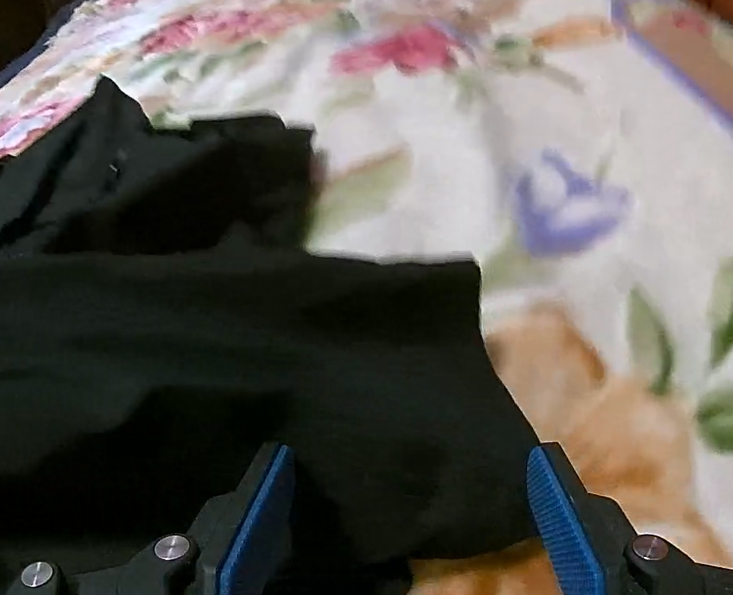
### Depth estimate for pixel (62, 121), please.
about 38 centimeters

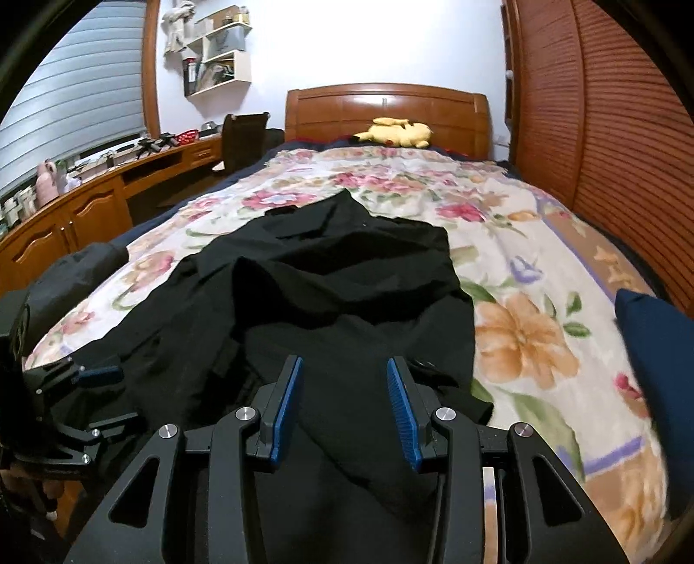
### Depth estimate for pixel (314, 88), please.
about 147 centimeters

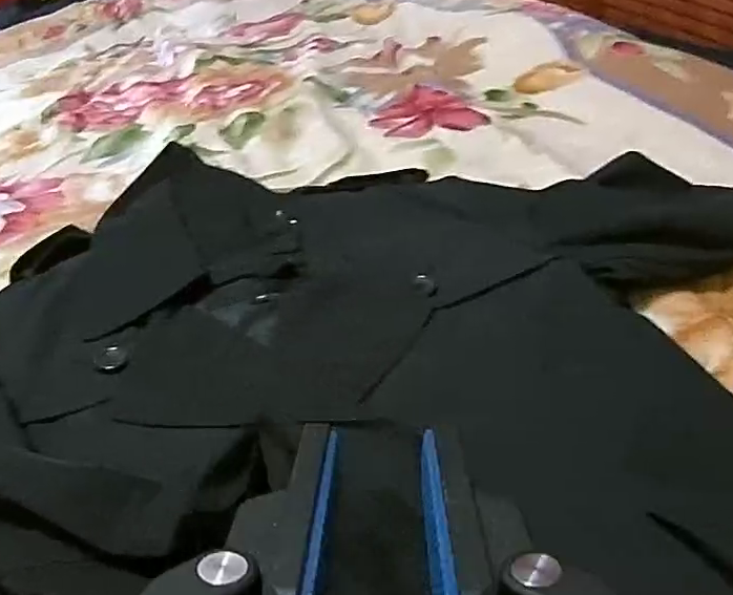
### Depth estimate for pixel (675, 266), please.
about 42 centimeters

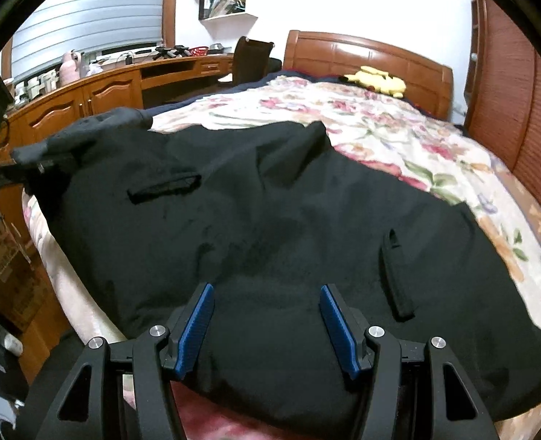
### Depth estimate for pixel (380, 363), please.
about 5 centimeters

